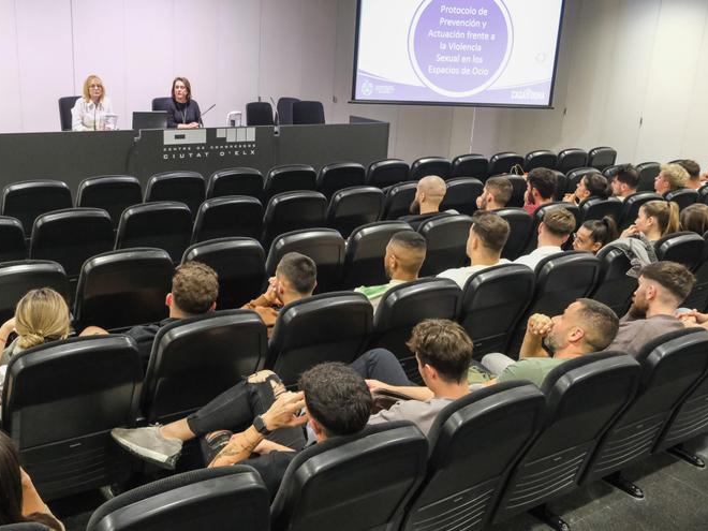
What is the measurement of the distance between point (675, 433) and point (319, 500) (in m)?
2.11

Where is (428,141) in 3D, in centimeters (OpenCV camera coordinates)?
(129, -216, 1185)

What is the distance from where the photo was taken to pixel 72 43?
28.2ft

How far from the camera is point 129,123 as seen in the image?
31.1ft

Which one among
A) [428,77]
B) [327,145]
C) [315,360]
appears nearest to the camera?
[315,360]

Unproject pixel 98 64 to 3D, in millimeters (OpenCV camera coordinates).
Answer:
(-3427, -2690, 8857)

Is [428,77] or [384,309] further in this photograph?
[428,77]

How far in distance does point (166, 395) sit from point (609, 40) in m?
10.1

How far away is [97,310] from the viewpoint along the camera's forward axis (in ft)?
10.7

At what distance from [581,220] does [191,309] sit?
349 centimetres

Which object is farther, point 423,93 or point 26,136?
point 423,93

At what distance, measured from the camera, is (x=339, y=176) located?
247 inches

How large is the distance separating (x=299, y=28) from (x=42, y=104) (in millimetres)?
4064

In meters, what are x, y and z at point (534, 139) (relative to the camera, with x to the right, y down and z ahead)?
(3.03, -2.12, 11.61)

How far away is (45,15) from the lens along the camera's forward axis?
327 inches

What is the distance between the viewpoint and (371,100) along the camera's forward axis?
911cm

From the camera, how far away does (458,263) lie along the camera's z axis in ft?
15.1

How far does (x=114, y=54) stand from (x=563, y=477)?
327 inches

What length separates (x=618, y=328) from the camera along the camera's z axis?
9.70ft

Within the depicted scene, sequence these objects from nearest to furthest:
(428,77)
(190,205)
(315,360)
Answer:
1. (315,360)
2. (190,205)
3. (428,77)

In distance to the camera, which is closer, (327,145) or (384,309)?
(384,309)

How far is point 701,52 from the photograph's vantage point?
32.7 ft

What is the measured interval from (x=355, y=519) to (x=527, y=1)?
897 cm
